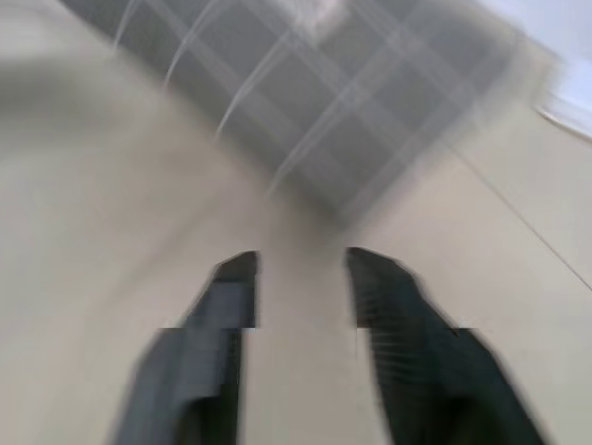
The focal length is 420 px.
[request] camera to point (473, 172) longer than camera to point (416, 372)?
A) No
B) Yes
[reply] B)
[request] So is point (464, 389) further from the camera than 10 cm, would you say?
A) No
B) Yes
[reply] A)
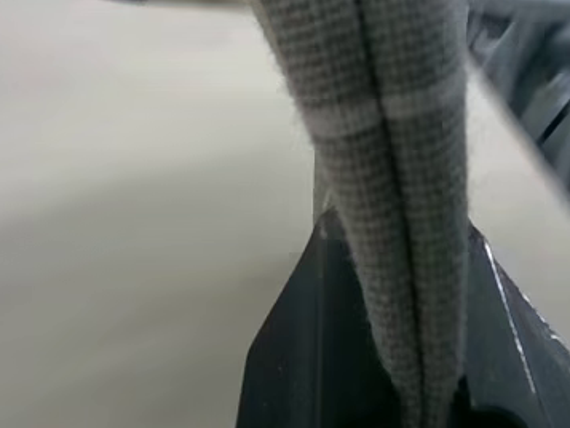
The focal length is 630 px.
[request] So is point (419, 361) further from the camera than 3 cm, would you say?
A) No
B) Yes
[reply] B)
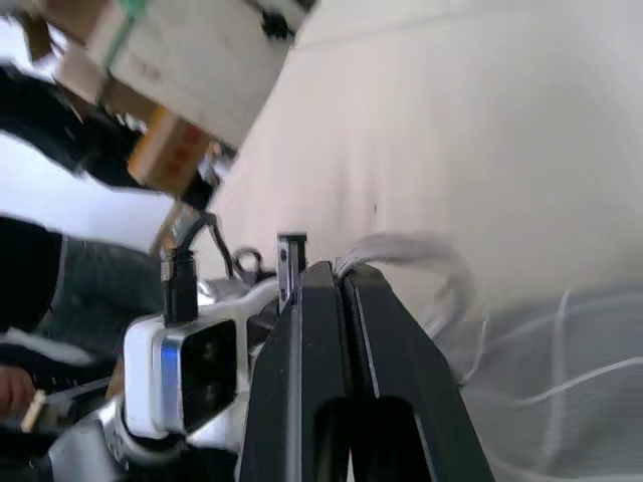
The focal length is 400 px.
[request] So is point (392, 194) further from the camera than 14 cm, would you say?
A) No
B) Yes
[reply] B)
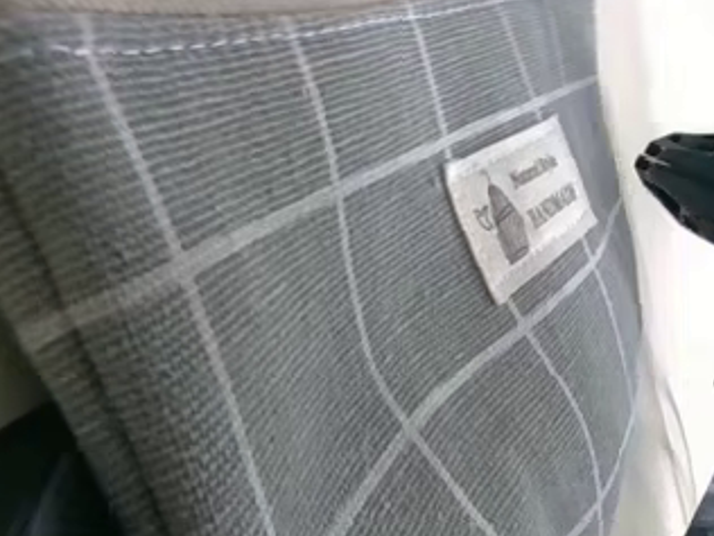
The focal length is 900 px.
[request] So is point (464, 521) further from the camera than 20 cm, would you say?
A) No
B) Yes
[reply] A)
